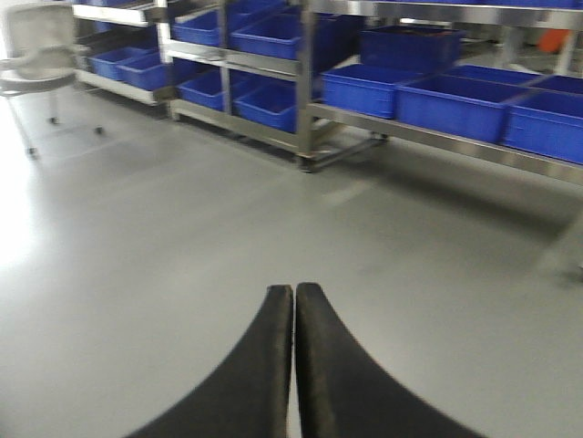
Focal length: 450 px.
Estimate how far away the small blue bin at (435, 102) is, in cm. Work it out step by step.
Physical size ~ 46.7 cm
Opposite edges: (397, 96), (506, 114)
Apparent size = sqrt((506 - 397)**2 + (114 - 96)**2) = 110 px
Depth = focal length * physical size / apparent size = 450 * 46.7 / 110 = 191.0 cm
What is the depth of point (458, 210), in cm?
209.6
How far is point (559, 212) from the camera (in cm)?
208.3
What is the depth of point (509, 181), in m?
2.376
